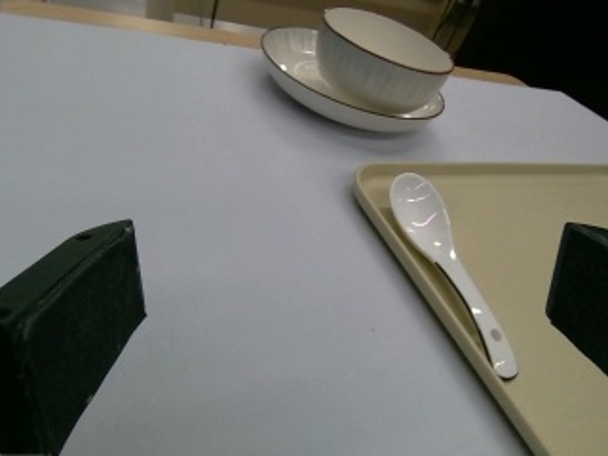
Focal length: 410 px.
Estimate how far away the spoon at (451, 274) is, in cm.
24.2
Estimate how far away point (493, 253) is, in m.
0.28
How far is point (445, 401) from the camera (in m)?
0.19
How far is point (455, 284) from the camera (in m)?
0.23
